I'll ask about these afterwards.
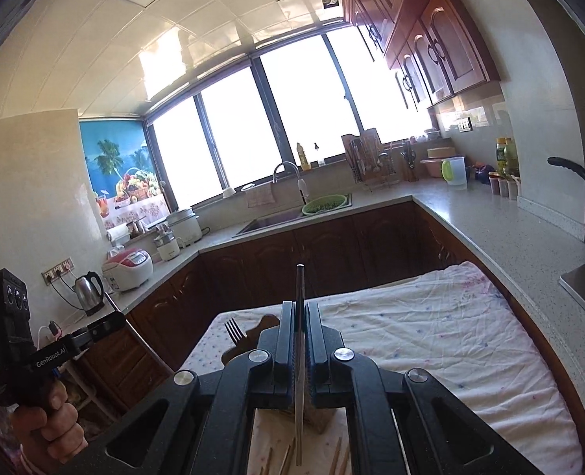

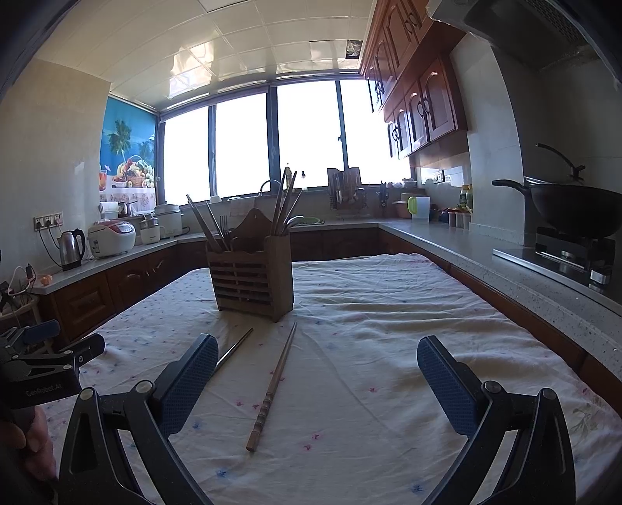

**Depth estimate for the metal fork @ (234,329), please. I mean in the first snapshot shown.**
0.4 m

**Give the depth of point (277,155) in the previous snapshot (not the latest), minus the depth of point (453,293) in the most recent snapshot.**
1.6 m

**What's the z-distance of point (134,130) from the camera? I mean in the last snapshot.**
1.6 m

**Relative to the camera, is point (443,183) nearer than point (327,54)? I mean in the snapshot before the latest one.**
yep

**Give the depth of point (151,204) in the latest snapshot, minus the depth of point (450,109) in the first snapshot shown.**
0.8 m

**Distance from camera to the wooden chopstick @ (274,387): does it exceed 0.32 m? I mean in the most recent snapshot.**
nope

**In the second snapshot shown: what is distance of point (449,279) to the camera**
0.5 m

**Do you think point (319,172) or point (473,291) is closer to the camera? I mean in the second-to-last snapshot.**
point (473,291)

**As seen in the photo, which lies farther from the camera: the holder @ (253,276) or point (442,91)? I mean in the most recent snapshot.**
point (442,91)

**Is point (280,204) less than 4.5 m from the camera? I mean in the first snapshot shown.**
yep

